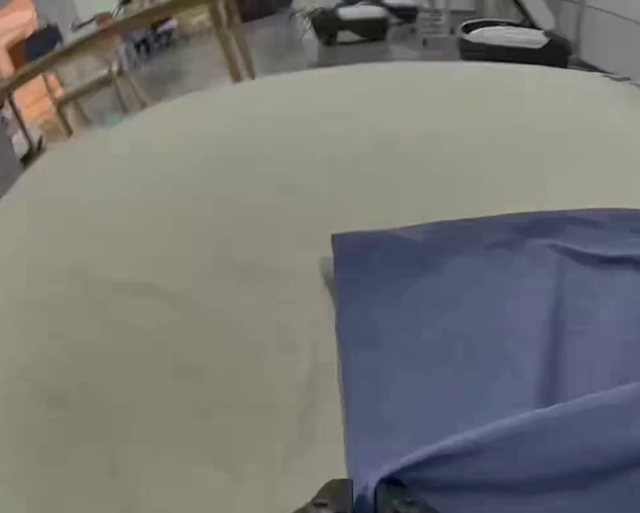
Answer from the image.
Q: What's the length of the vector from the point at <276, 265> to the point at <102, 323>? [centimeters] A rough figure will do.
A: 17
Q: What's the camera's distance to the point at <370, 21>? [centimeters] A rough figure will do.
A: 295
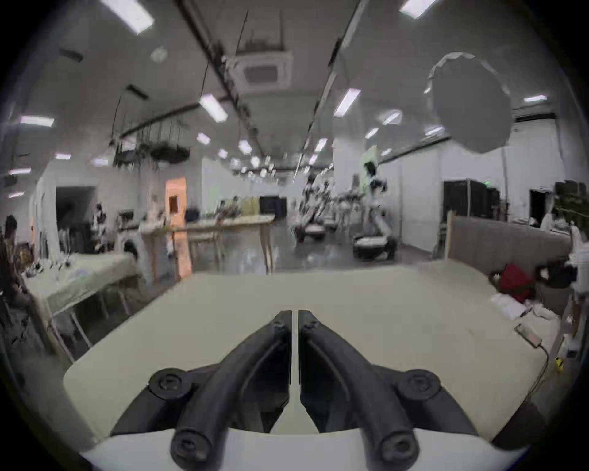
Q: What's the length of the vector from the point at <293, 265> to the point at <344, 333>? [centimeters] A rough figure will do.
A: 215
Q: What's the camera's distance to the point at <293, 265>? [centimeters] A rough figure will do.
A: 267
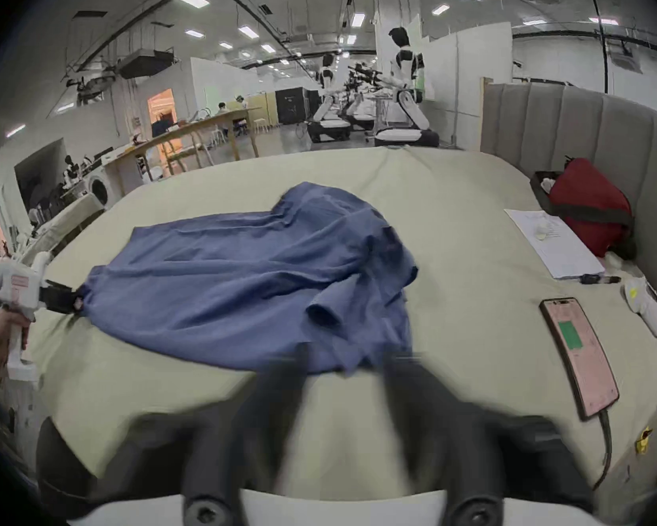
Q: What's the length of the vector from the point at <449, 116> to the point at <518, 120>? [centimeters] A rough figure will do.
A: 270
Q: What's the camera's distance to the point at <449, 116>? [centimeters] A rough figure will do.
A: 242
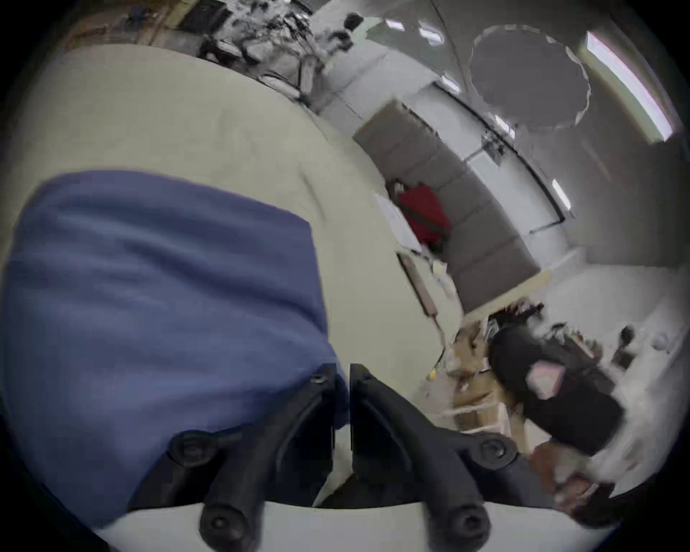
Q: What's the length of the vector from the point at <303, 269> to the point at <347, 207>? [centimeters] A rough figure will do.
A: 22
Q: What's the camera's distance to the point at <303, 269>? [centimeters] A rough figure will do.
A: 20
